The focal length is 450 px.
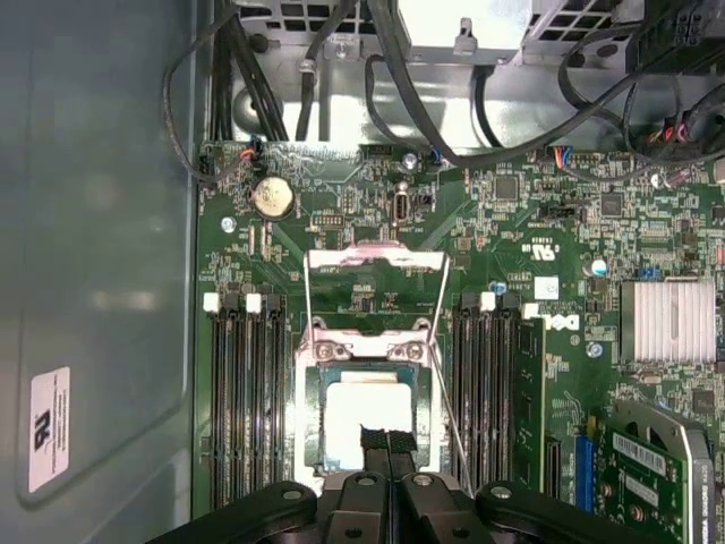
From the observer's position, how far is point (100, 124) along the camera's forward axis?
0.480 feet

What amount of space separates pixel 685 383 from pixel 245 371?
23.7 cm

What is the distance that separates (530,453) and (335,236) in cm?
14.5

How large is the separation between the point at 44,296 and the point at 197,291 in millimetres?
114

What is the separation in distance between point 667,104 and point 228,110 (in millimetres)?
252

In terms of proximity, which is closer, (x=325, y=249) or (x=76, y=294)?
(x=76, y=294)

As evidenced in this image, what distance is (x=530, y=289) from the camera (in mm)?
240

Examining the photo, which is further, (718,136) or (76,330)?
(718,136)

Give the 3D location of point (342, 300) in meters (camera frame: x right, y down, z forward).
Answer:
(-0.009, 0.012, 0.237)

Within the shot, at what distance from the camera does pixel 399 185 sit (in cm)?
22.7

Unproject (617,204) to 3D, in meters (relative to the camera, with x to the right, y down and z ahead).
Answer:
(0.140, -0.040, 0.242)

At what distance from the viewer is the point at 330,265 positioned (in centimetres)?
23.5

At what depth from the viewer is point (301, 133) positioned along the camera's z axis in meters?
0.25

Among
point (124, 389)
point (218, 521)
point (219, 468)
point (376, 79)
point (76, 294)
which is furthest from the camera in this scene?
point (376, 79)

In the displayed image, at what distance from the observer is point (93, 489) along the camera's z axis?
14.6 centimetres

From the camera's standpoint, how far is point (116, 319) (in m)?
0.16

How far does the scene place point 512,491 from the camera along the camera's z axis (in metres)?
0.11

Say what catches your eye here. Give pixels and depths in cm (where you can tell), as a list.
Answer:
- load plate (374, 258): 23.7 cm
- socket (421, 391): 23.5 cm
- cpu (365, 409): 22.8 cm
- thin lever wire (443, 388)
- green motherboard (544, 227): 24.1 cm
